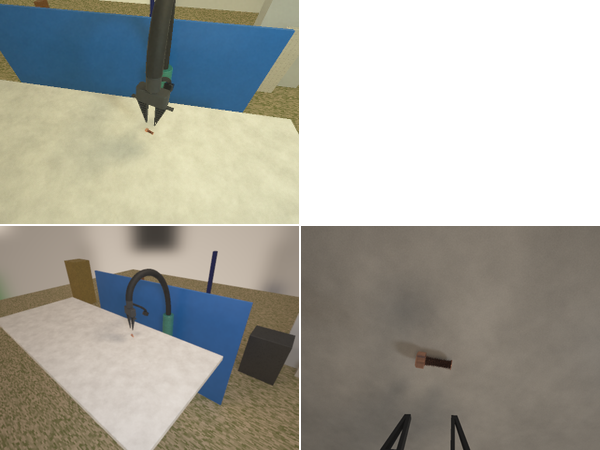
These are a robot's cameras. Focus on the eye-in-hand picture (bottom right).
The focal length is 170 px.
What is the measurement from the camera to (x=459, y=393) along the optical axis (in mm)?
186

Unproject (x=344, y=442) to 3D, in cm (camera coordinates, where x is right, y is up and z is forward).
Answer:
(-14.4, -14.1, 23.3)

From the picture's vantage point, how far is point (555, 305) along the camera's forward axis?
0.457 feet

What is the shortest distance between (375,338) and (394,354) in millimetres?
22

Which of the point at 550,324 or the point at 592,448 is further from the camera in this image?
the point at 592,448

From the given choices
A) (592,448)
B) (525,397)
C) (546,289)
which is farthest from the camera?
(592,448)

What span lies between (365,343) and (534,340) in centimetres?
15.6

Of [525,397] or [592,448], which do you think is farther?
[592,448]

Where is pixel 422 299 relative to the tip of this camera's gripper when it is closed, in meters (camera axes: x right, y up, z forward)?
(-0.010, 0.084, 0.029)

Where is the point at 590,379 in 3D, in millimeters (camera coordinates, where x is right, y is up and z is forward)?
(137, -41, 170)

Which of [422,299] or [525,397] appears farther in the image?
[525,397]

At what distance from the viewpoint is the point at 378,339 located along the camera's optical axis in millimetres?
160

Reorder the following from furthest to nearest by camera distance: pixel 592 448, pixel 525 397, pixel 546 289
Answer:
pixel 592 448, pixel 525 397, pixel 546 289

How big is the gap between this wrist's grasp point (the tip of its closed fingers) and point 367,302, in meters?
0.105

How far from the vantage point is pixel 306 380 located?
0.613 ft

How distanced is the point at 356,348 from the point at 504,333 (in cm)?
13.9

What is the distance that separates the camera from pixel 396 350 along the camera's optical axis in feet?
0.541

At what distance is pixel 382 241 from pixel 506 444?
0.257m

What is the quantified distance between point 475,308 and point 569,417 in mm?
168

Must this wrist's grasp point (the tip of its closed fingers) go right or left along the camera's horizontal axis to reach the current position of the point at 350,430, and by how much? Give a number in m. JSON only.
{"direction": "left", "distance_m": 0.115}

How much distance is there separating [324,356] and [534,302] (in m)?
0.202

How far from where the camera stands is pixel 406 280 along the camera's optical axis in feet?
0.445

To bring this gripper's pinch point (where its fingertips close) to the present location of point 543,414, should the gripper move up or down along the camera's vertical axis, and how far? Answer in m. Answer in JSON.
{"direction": "down", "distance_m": 0.034}

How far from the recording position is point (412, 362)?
17.0 cm

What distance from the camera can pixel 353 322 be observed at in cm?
15.4

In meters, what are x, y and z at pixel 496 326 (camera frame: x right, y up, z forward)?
(0.040, 0.010, 0.150)

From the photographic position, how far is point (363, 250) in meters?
0.128
